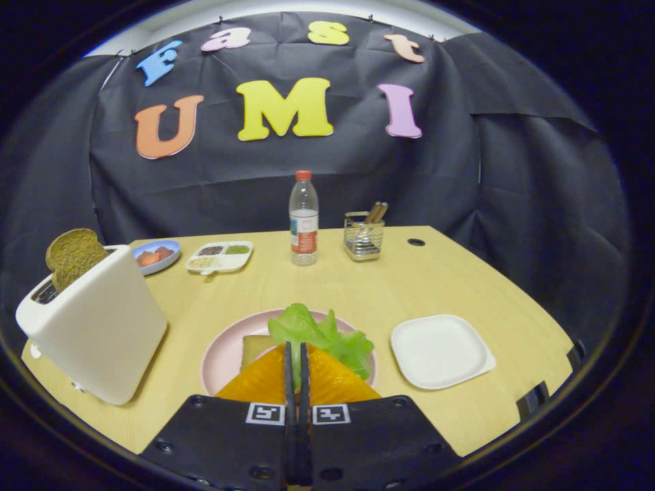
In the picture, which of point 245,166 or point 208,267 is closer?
point 208,267

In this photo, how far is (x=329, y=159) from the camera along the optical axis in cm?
77.7

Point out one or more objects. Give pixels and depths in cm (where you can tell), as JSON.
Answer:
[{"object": "pink round plate", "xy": [222, 352], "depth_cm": 22.7}, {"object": "white two-slot toaster", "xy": [99, 331]}, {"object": "clear bottle", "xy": [303, 218]}, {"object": "pale wooden table", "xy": [450, 273], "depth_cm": 46.3}, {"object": "white divided tray", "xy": [220, 257], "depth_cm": 49.0}, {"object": "round brown bread slice", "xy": [71, 256]}]

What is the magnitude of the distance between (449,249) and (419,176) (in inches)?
17.23

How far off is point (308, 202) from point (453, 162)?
795 millimetres

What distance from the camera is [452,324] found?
29.0 centimetres

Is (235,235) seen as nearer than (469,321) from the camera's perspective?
No

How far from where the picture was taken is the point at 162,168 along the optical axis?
24.37 inches

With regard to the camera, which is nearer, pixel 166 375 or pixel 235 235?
pixel 166 375

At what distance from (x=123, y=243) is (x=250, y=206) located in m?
0.637

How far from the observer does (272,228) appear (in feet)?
2.748

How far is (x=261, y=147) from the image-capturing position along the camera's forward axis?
714 mm

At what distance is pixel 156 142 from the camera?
56.5 cm

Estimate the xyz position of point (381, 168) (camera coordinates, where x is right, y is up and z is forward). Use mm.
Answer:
(225, 355, 823)

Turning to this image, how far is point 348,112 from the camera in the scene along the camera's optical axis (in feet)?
2.312

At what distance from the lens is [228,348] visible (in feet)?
0.781

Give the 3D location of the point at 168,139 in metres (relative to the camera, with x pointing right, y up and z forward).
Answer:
(-0.597, 0.485, 0.582)

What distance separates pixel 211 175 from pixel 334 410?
0.860 m
